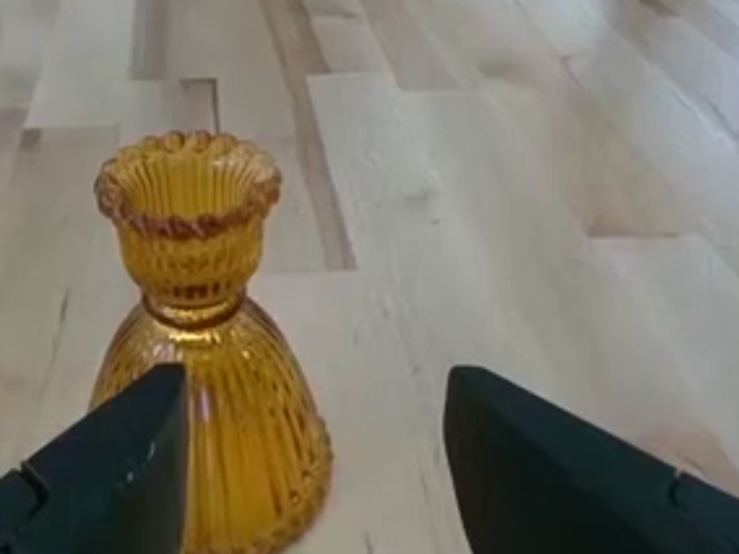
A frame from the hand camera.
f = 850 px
| range to point (628,32) | 19.2 in |
| distance point (526,290) to point (628,32) | 9.9 in |
| range to point (284,451) | 7.9 in |
| camera range to point (526,290) | 11.8 in |
| point (459,417) depth value | 4.1 in |
